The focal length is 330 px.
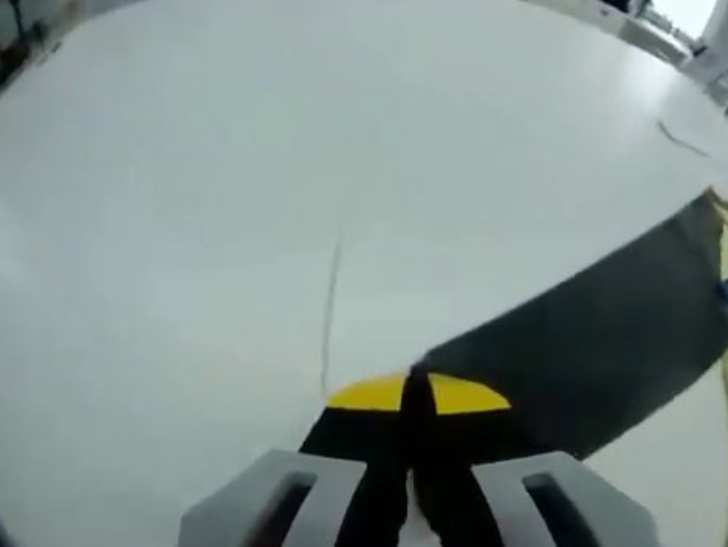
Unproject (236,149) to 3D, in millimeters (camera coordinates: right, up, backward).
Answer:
(-99, 89, -222)

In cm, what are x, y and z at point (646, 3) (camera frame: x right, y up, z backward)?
(272.1, 265.0, -144.3)

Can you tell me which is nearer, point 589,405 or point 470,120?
point 589,405

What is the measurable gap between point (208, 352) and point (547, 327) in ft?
0.600

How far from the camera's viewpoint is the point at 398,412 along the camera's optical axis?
3.25 inches

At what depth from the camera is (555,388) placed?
0.146 metres

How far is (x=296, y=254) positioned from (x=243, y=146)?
0.108 meters

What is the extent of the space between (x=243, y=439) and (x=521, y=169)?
25.6cm

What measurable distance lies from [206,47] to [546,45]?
0.534 m

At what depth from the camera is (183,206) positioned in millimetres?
196

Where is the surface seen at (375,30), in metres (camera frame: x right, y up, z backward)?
(0.004, 0.317, -0.347)

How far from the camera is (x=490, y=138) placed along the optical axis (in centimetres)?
24.1

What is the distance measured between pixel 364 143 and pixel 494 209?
0.348ft

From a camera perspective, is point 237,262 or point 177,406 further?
point 237,262

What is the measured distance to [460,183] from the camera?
0.699 ft

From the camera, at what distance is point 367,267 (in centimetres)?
18.0

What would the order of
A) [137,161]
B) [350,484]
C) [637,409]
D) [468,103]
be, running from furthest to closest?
[468,103]
[137,161]
[637,409]
[350,484]

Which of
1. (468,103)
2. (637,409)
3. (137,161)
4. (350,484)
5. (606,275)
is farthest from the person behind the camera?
(468,103)

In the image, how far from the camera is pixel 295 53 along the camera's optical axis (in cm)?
30.3

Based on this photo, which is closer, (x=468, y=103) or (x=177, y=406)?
(x=177, y=406)

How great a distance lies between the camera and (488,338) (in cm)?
16.0

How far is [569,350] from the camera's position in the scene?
0.511ft

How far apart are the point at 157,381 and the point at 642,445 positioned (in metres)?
0.276
